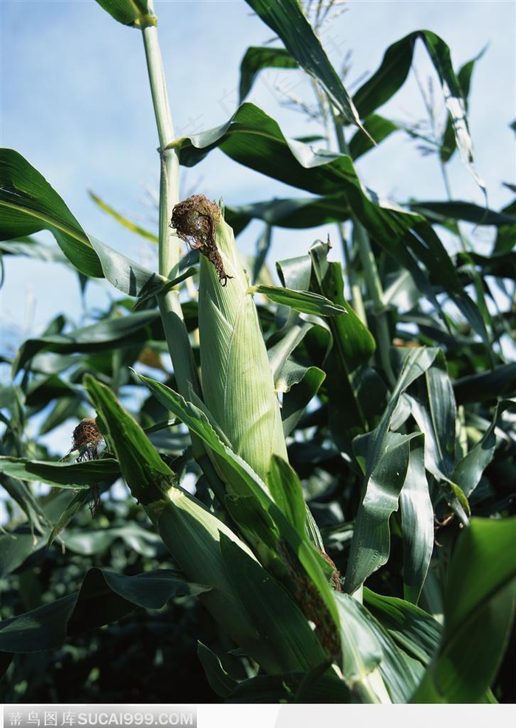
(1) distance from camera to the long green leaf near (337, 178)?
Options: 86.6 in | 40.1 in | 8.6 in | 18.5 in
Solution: 40.1 in
